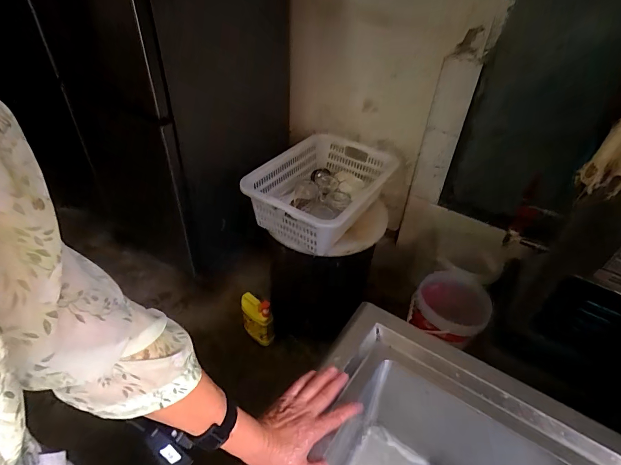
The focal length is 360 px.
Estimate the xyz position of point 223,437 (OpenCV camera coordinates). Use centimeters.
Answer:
(-9.7, 23.0, 39.9)

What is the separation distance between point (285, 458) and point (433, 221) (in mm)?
1260

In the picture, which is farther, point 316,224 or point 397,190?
point 397,190

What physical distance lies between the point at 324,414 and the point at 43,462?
1.138 feet

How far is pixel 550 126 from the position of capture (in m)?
1.114

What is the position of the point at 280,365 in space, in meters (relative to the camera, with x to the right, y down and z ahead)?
(-0.120, 0.529, 1.416)

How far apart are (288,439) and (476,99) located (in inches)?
47.91

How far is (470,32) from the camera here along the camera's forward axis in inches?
43.92

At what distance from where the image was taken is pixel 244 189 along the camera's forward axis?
3.622 ft

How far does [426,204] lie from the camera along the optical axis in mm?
1544

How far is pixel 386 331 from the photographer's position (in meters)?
0.644

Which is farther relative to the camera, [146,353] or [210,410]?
[210,410]

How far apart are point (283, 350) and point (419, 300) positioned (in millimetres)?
593

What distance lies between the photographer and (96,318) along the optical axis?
0.878 feet

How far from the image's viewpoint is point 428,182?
1.485m

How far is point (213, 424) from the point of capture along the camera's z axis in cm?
39.3

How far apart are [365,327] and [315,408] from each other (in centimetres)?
19.2

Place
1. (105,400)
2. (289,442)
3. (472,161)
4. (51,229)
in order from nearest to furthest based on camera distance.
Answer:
(51,229) < (105,400) < (289,442) < (472,161)

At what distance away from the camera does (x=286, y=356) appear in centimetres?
143.1

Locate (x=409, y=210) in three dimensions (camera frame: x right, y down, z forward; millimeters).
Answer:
(455, -102, 1638)

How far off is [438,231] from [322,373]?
1121 millimetres

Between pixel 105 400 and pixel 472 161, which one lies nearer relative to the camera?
pixel 105 400

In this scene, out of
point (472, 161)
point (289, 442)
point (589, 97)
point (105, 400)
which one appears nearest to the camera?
point (105, 400)
